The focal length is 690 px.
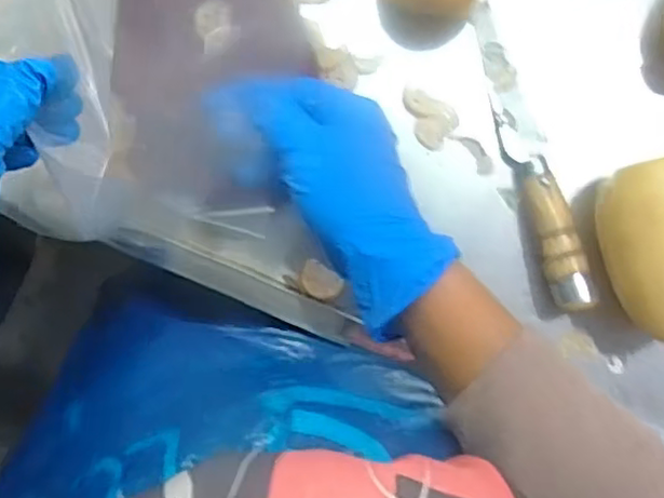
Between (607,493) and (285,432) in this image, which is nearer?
(607,493)

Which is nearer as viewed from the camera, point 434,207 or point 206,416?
point 206,416

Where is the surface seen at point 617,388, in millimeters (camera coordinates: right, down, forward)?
(178, 85, 444)

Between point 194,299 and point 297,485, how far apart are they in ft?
0.750

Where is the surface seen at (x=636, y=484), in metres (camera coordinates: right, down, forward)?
(0.129, 0.098, 0.304)

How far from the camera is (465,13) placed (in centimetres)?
42.5

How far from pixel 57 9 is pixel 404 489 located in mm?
401

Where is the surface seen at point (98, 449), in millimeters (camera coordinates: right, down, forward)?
(-119, 101, 368)

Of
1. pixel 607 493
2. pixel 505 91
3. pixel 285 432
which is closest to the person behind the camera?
pixel 607 493

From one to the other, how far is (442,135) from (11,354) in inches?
44.64

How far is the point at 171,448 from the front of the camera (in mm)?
342

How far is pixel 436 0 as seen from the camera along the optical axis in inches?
16.29

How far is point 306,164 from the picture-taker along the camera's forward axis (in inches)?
13.64

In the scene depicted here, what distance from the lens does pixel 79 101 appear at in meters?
0.344

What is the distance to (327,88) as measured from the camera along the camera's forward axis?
14.56 inches

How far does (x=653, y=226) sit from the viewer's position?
1.264 feet

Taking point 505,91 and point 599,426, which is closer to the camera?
point 599,426

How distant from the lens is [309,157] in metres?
0.348

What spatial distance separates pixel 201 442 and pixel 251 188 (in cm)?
13.9

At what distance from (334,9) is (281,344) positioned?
0.752 ft

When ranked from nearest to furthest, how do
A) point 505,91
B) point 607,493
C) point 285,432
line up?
point 607,493 < point 285,432 < point 505,91

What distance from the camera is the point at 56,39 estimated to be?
47.5cm

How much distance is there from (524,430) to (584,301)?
0.444ft
